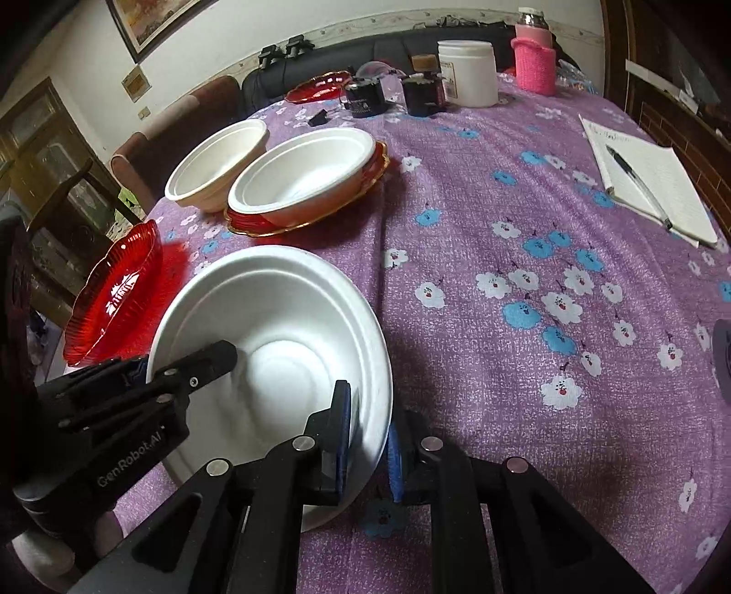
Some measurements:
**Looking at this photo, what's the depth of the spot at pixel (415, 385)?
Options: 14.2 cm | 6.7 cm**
14.2 cm

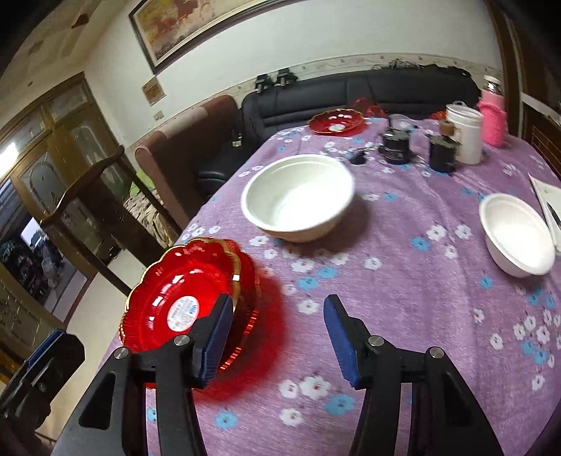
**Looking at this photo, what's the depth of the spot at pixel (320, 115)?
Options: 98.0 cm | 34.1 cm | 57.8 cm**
57.8 cm

